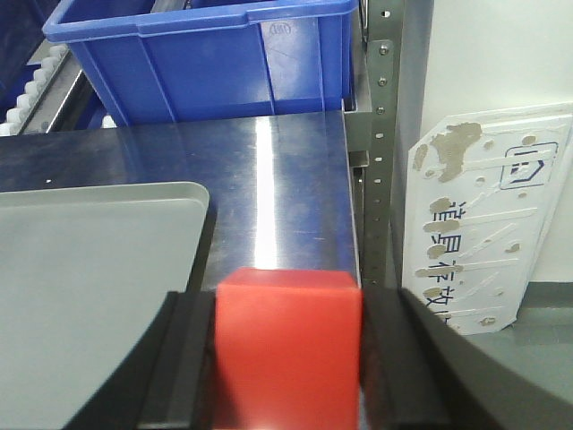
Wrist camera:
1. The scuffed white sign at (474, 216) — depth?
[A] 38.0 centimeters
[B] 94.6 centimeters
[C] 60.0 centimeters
[B]
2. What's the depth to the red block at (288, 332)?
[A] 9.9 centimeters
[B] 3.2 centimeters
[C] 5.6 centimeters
[A]
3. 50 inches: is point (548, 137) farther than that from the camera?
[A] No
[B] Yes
[A]
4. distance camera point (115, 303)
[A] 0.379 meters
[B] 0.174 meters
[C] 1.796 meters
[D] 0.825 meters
[A]
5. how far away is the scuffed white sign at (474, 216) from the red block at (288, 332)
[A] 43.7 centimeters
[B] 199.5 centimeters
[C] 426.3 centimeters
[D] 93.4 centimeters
[D]
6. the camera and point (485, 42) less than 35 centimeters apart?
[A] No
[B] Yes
[A]
